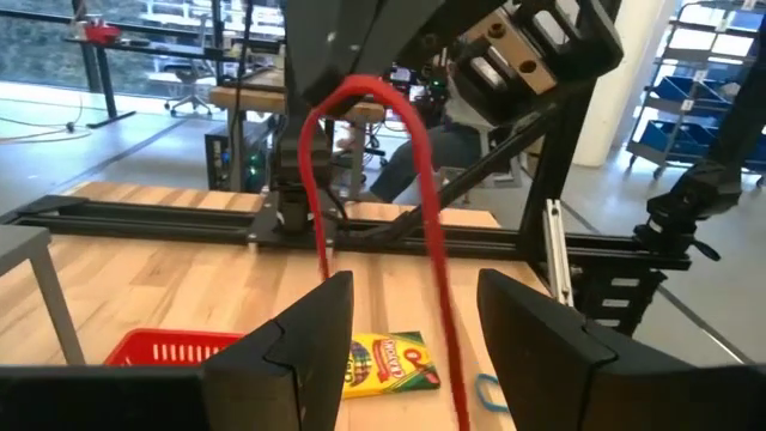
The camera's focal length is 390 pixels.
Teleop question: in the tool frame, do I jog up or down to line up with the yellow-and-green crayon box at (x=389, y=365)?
down
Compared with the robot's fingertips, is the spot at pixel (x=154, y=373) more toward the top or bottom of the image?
bottom
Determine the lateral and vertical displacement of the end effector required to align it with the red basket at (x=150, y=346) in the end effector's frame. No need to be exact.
left 21 cm, down 15 cm
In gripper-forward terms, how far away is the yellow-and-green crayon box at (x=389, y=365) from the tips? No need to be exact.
20 cm
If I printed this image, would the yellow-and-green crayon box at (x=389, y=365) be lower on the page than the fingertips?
yes
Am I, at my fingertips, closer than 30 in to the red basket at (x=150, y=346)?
yes
